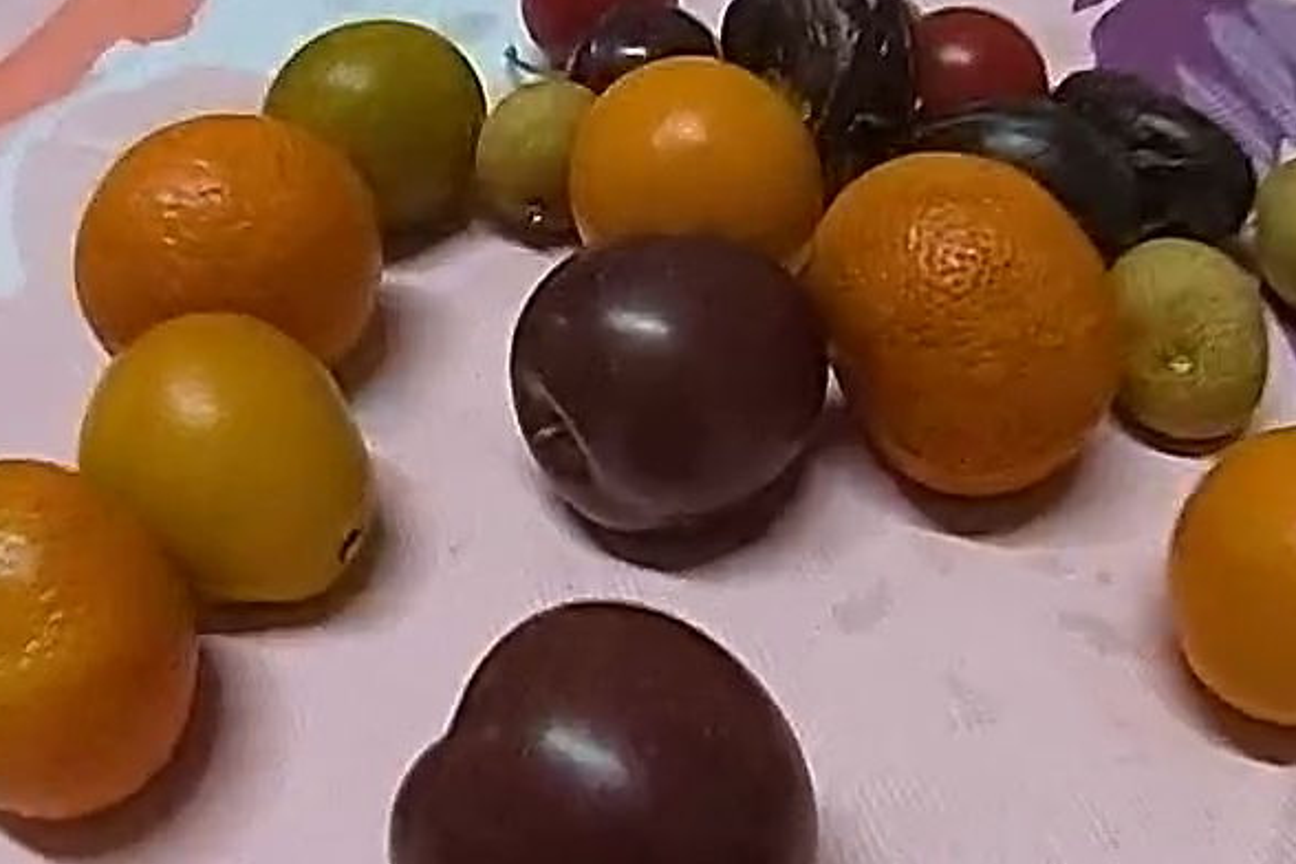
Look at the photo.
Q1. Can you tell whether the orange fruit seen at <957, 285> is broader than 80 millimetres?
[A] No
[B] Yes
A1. A

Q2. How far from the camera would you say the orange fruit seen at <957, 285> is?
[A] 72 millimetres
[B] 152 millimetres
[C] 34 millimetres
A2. B

